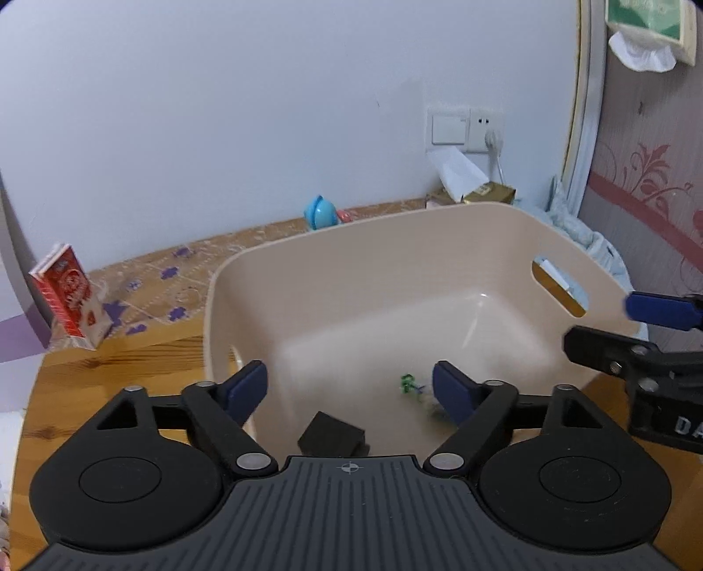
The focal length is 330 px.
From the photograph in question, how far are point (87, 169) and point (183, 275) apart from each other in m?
0.259

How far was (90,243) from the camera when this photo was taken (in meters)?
0.450

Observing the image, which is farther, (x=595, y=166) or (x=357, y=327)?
(x=595, y=166)

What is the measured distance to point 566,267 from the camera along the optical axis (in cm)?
25.7

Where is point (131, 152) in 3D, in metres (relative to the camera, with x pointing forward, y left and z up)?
(0.392, 0.341, 0.210)

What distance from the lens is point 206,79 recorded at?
1.209 ft

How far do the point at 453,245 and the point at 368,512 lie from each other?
0.305m

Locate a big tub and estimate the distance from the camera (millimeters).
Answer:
[440,246], 317 millimeters

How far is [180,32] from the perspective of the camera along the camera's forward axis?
30.7 centimetres

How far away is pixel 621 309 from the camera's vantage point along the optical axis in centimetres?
19.5

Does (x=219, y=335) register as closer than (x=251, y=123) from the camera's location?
Yes

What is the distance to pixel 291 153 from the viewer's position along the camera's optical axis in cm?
48.0

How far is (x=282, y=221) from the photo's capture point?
538mm

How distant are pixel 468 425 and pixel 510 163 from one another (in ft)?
2.218

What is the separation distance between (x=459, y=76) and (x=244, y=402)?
0.584 meters

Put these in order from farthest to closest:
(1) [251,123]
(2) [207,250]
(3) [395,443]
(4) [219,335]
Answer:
(2) [207,250], (1) [251,123], (3) [395,443], (4) [219,335]

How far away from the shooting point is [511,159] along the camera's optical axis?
1.940 ft

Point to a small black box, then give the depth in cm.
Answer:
[332, 437], 21.5 cm

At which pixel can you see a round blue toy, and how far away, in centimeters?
[321, 213], 43.6 centimeters

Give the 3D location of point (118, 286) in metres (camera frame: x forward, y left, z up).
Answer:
(0.422, 0.366, 0.003)

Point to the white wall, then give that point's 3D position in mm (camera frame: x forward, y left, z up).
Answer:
(220, 110), at (404, 193, 263)
